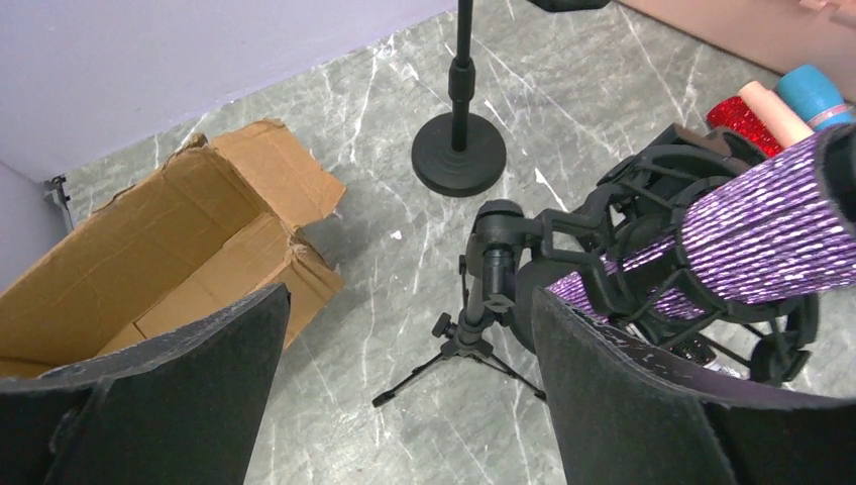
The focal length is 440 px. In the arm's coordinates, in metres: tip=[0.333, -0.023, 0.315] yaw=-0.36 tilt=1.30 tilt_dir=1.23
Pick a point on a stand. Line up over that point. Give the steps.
Stand: pixel (458, 146)
Going straight down, the gripper lands at: (437, 388)
Error right in the image: about 0.024 m
Error up in the image: about 0.255 m
Image right, in the arm's axes = (cos(yaw), sin(yaw)) = (cos(-0.36), sin(-0.36)) = (0.936, -0.352)
Image up, in the arm's axes = (-sin(yaw), cos(yaw)) = (0.352, 0.936)
Move = error right * image right + error up * image up = 0.024 * (0.936, -0.352) + 0.255 * (0.352, 0.936) = (0.112, 0.230) m
Target = tip + move = (0.333, -0.023) + (0.112, 0.230) = (0.445, 0.207) m
Length of the move = sqrt(0.112^2 + 0.230^2) = 0.256 m
Lined up already (within 0.02 m)? 0.256 >= 0.02, so no
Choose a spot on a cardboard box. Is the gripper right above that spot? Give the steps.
Cardboard box: pixel (191, 239)
Going straight down, the gripper lands at: (437, 388)
Error right in the image: about -0.247 m
Error up in the image: about 0.135 m
Image right, in the arm's axes = (cos(yaw), sin(yaw)) = (cos(-0.36), sin(-0.36)) = (0.936, -0.352)
Image up, in the arm's axes = (-sin(yaw), cos(yaw)) = (0.352, 0.936)
Move = error right * image right + error up * image up = -0.247 * (0.936, -0.352) + 0.135 * (0.352, 0.936) = (-0.184, 0.213) m
Target = tip + move = (0.333, -0.023) + (-0.184, 0.213) = (0.149, 0.190) m
Length of the move = sqrt((-0.184)^2 + 0.213^2) = 0.281 m
Lined up (within 0.02 m)? 0.281 >= 0.02, so no
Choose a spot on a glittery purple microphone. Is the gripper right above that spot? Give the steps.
Glittery purple microphone: pixel (768, 237)
Going straight down, the gripper lands at: (437, 388)
Error right in the image: about 0.103 m
Error up in the image: about 0.008 m
Image right, in the arm's axes = (cos(yaw), sin(yaw)) = (cos(-0.36), sin(-0.36)) = (0.936, -0.352)
Image up, in the arm's axes = (-sin(yaw), cos(yaw)) = (0.352, 0.936)
Move = error right * image right + error up * image up = 0.103 * (0.936, -0.352) + 0.008 * (0.352, 0.936) = (0.099, -0.029) m
Target = tip + move = (0.333, -0.023) + (0.099, -0.029) = (0.432, -0.052) m
Length of the move = sqrt(0.099^2 + (-0.029)^2) = 0.103 m
Lined up (within 0.02 m)? 0.103 >= 0.02, so no
